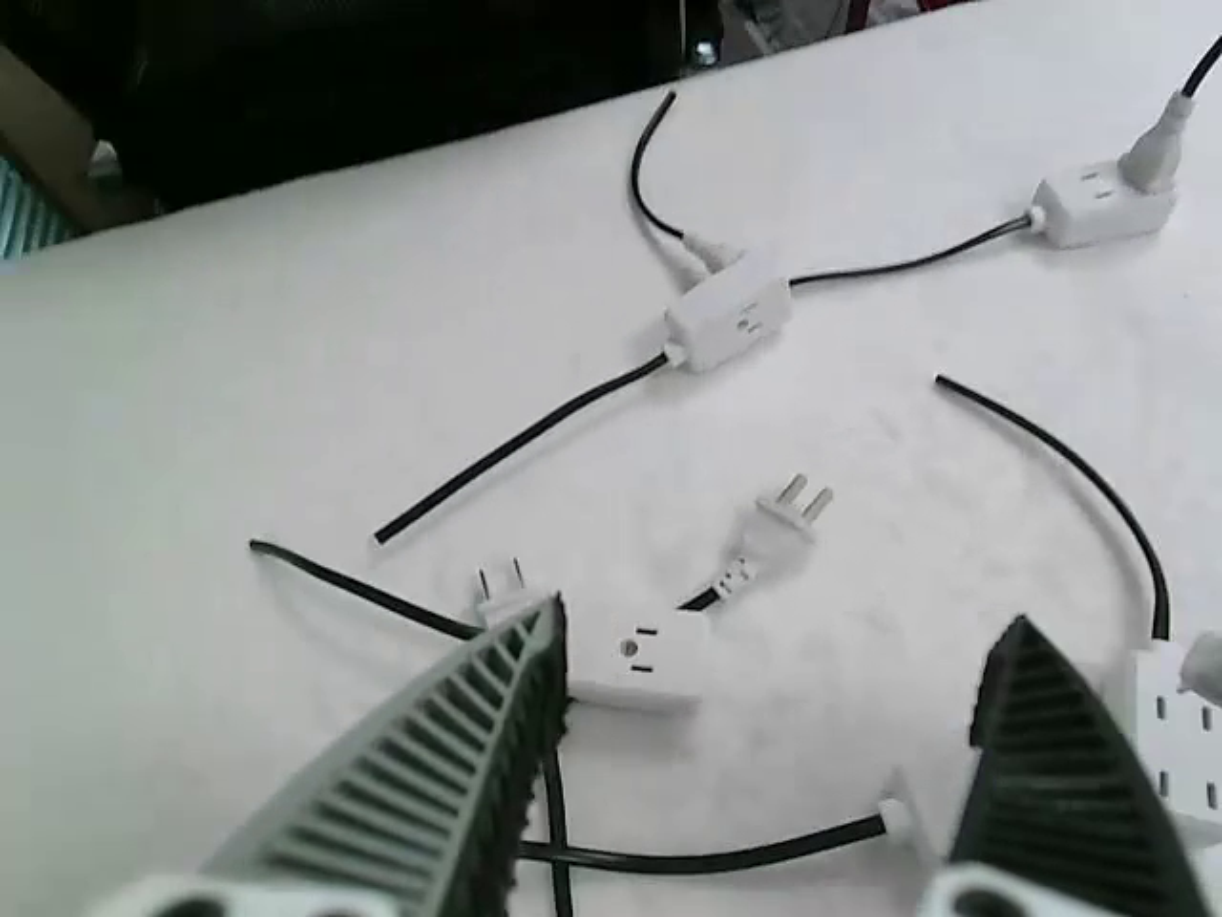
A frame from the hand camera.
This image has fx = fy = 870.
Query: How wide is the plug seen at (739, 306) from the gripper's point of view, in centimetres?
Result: approx. 2.9 cm
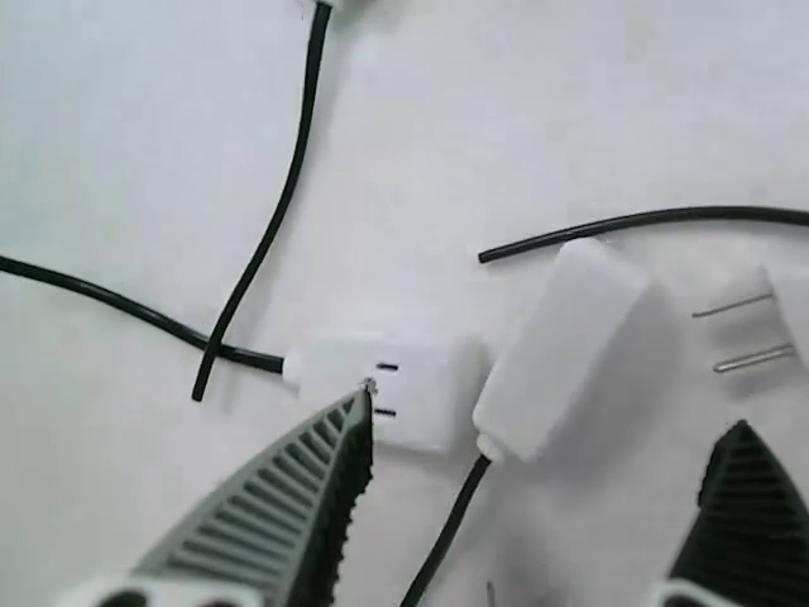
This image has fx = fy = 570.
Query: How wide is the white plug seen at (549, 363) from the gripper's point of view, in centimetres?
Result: approx. 2.0 cm
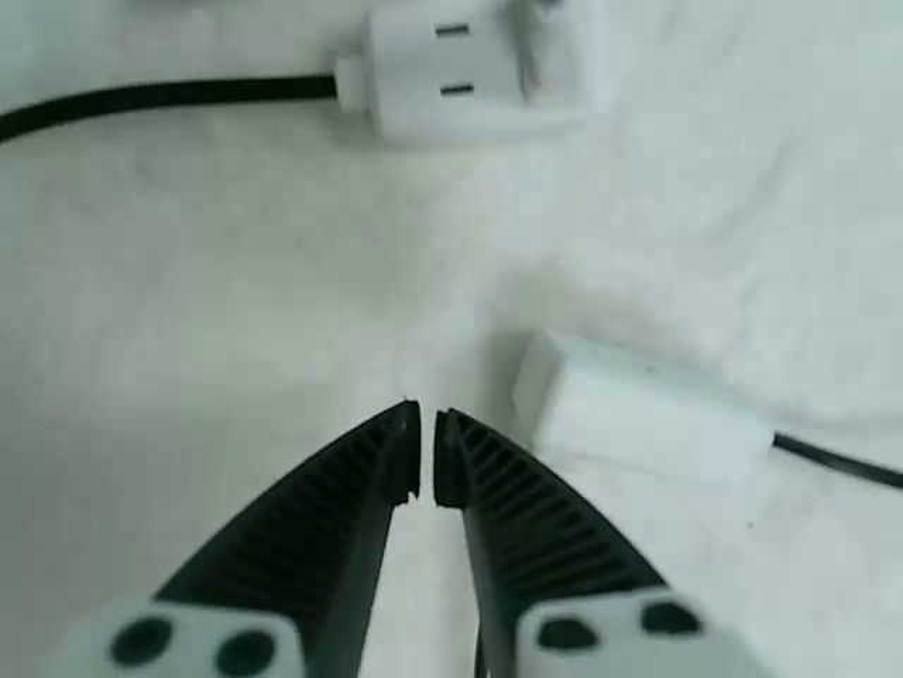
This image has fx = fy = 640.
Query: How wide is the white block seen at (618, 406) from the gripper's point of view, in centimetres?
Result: approx. 2.7 cm
